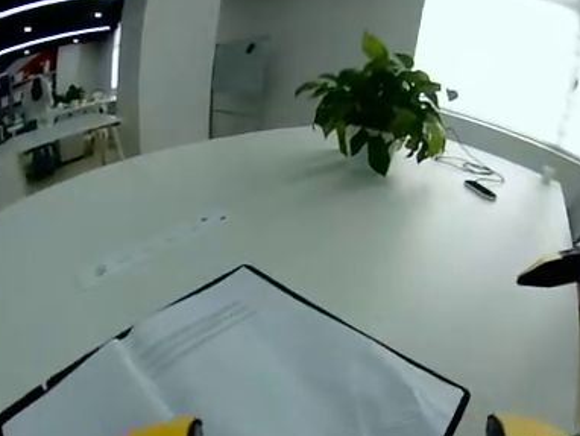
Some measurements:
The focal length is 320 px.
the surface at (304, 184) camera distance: 72.4cm
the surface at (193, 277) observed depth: 39.9cm
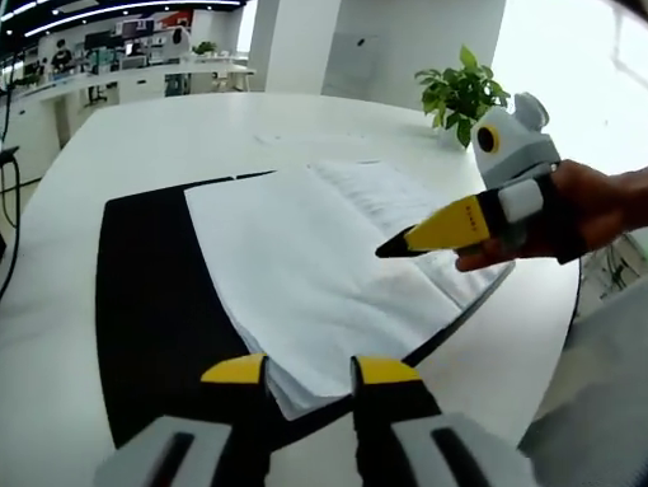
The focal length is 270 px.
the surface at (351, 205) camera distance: 33.6cm
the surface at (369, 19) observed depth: 242.5cm
